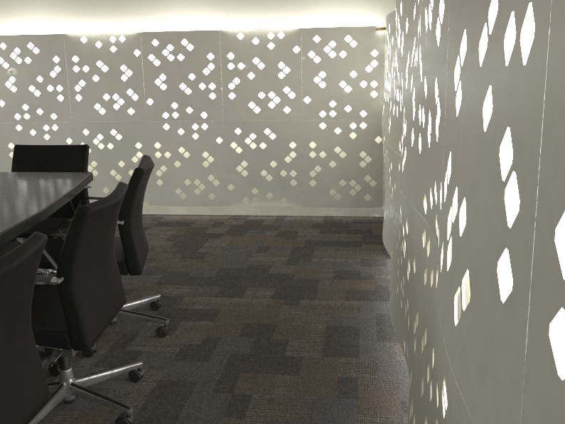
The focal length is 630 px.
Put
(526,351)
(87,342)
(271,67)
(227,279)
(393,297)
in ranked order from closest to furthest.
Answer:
(526,351) → (87,342) → (393,297) → (227,279) → (271,67)

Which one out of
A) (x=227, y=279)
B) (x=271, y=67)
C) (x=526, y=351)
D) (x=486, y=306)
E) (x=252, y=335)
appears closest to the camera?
(x=526, y=351)

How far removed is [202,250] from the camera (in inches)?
161

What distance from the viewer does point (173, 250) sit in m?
4.07

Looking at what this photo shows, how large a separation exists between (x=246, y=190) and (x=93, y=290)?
9.52 feet

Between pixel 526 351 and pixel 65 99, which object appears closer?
pixel 526 351

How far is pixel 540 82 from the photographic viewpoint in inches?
19.0

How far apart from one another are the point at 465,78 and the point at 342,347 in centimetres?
191

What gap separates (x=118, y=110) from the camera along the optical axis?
15.8 feet

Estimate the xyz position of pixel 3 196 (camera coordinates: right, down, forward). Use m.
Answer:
(-1.10, -0.06, 2.51)

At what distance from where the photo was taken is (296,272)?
3580 mm

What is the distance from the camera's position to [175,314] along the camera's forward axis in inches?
118

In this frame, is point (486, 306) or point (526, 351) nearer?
point (526, 351)

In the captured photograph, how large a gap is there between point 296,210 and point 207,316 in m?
2.10

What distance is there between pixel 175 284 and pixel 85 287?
1.49 meters

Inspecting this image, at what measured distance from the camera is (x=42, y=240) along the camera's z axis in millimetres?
1503

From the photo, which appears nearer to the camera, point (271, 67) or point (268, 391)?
point (268, 391)

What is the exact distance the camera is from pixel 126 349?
2638 mm

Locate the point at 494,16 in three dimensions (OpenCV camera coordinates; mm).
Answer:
(339, -312, 1006)

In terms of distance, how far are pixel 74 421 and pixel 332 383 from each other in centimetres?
90

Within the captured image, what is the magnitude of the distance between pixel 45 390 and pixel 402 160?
3.97ft

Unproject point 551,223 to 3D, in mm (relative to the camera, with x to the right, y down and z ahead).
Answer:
(194, 8, 451)

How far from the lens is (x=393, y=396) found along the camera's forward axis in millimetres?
2210
